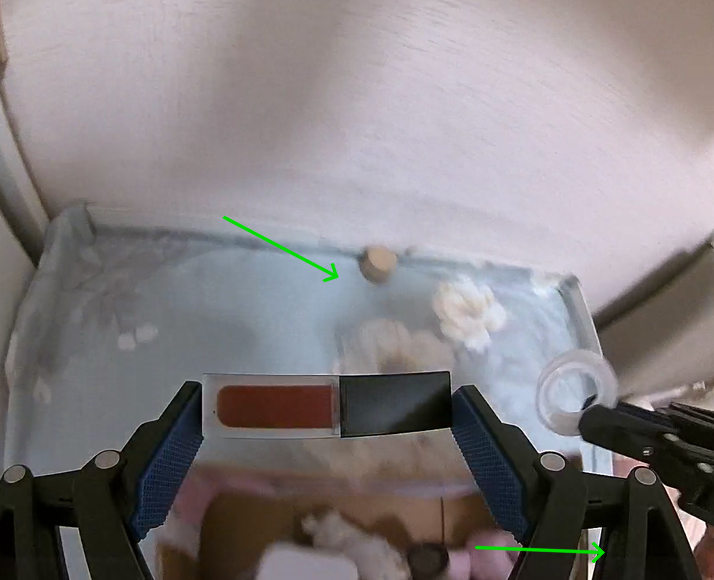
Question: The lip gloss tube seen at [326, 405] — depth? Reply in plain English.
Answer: Depth: 10.3 cm.

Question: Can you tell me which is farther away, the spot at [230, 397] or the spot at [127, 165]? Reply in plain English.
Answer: The spot at [127, 165] is further away.

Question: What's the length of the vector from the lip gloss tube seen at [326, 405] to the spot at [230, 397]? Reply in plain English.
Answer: Straight line: 2.9 cm.

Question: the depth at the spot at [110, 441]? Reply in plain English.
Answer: That's 22.2 cm.

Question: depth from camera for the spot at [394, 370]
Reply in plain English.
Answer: Its depth is about 33.1 cm.

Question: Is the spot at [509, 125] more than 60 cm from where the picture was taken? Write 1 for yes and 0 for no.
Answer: 0

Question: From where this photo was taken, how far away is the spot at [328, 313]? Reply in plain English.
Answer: It's roughly 34.5 cm from the lens.

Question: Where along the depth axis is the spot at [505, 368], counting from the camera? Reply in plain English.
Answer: It's 36.8 cm away.

